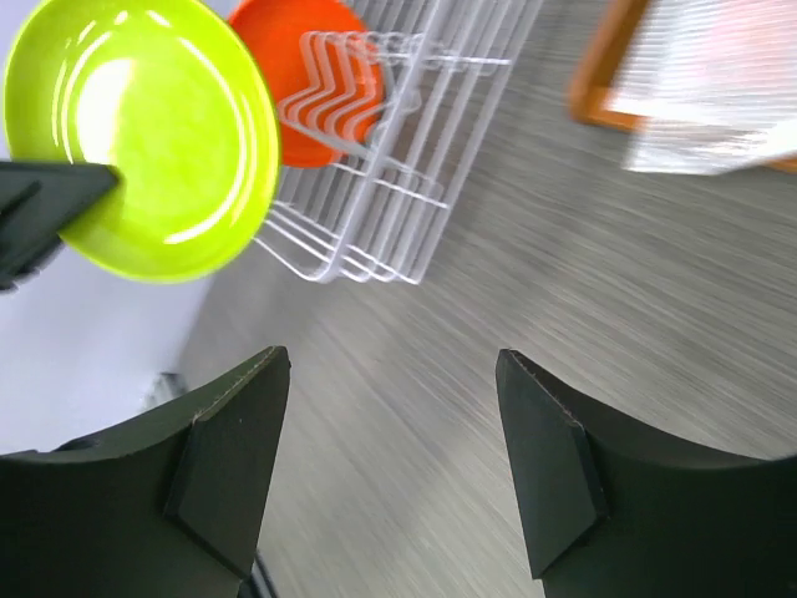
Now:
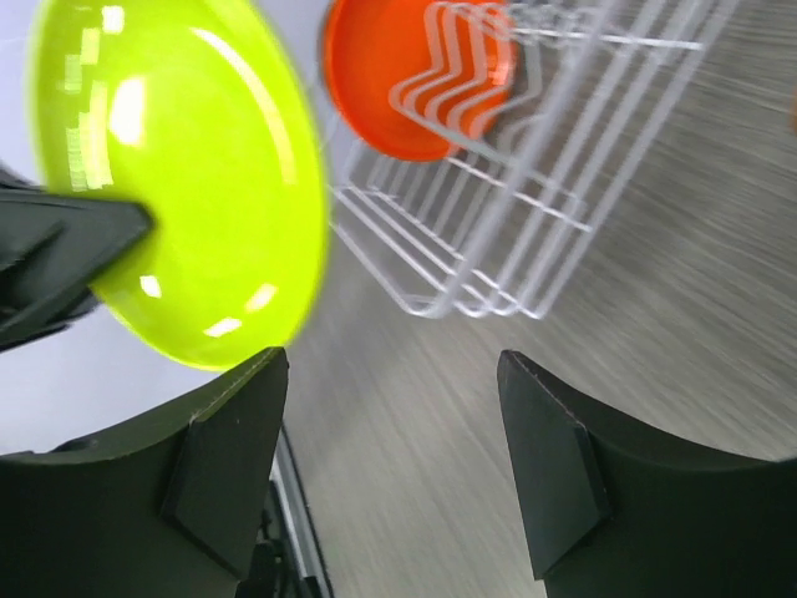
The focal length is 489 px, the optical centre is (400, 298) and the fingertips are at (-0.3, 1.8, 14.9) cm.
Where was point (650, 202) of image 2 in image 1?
[488, 181]
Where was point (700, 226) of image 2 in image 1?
[525, 195]
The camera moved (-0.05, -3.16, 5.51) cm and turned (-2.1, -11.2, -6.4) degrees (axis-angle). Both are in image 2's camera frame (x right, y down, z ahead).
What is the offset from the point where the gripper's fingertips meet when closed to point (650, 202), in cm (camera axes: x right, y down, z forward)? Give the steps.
Match in image 1: (488, 181)
Lens distortion: small
Without the rotation = (488, 181) rotated by (2.1, 11.2, 6.4) degrees = (608, 171)
Shift in x = 608 - 650 = -42 px
Pixels from centre = 608 - 400 = 208 px
Depth = (focal length * move right - pixels from centre * move ahead) / shift = (489 * (-0.05) - 208 * 5.51) / (-42) = (-24.45 - 1146.08) / (-42) = -1170.53 / (-42) = 27.9 cm
Right of the camera = (x - centre x) * depth / focal length = (650 - 400) * 27.9 / 489 = 14.3 cm
Down from the camera = (y - centre y) * depth / focal length = (202 - 298) * 27.9 / 489 = -5.5 cm
Offset = (right, down, depth) - fingertips = (14.3, -5.5, 27.9) - (-0.3, 1.8, 14.9) = (14.6, -7.3, 13.0) cm
Between the fingers? no
